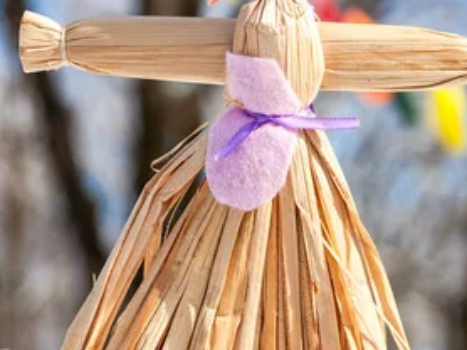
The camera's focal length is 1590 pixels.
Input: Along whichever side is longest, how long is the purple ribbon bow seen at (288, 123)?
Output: roughly 0.047 meters
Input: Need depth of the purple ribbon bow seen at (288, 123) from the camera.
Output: roughly 0.513 meters
